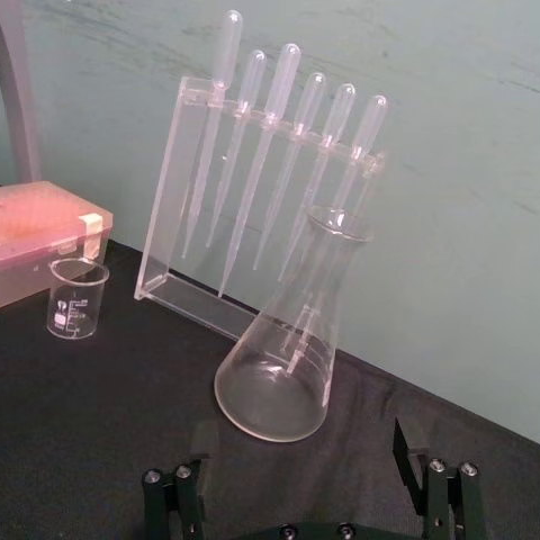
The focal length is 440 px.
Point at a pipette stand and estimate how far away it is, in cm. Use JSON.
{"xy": [182, 281], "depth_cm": 42.9}
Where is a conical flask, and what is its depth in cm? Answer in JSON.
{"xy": [272, 381], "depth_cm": 33.2}
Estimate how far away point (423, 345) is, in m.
0.656
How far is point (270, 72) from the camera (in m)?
0.611
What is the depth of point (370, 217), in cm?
62.5
